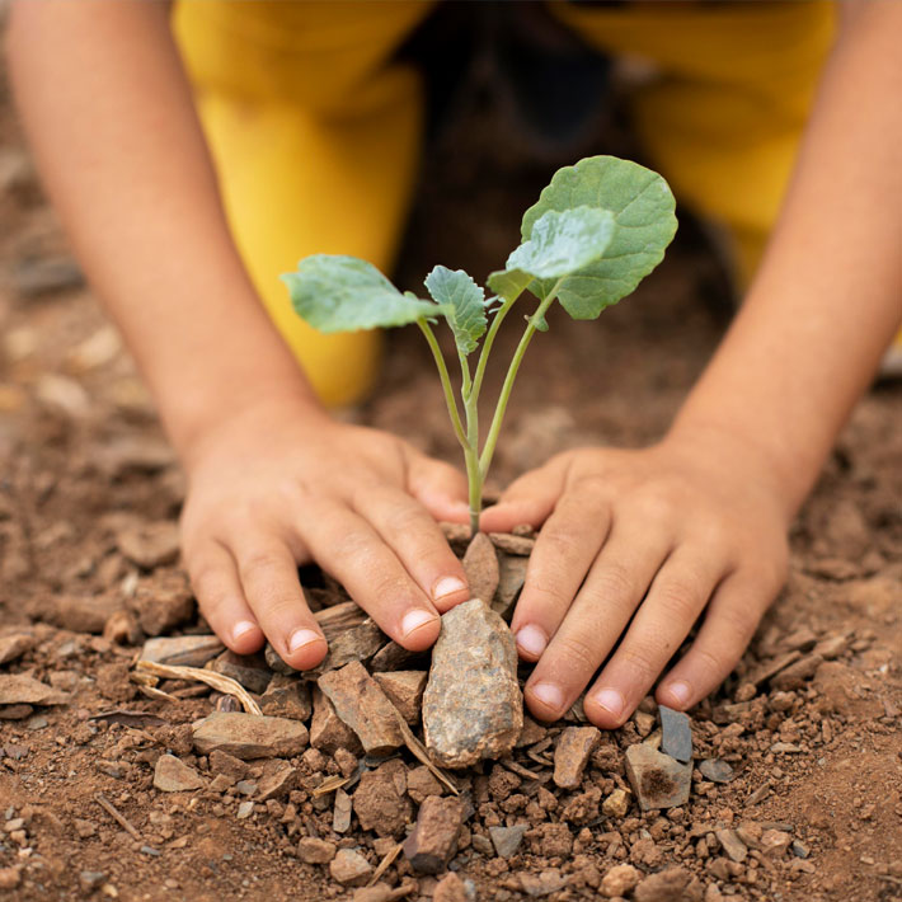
the rock at pixel (471, 689) - width: 3 centimetres
depth to the plant stem at pixel (510, 384): 48 centimetres
estimated 3D distance, the seedling at pixel (549, 267) to the plant stem at pixel (510, 384): 6 centimetres
